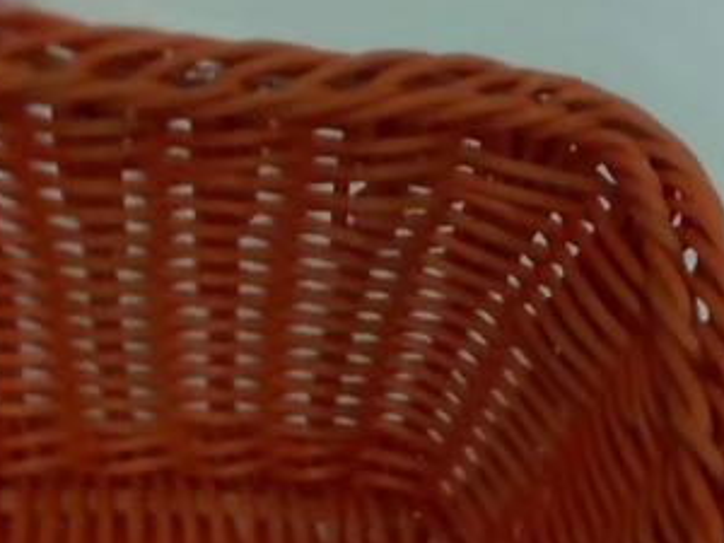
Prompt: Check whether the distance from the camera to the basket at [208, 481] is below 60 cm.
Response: yes

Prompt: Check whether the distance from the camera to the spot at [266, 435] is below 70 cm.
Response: yes

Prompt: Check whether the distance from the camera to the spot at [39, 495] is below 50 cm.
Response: yes

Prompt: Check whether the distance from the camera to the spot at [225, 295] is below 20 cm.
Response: no

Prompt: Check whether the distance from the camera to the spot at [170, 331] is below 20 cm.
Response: no

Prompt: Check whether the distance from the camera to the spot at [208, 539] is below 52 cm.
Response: yes

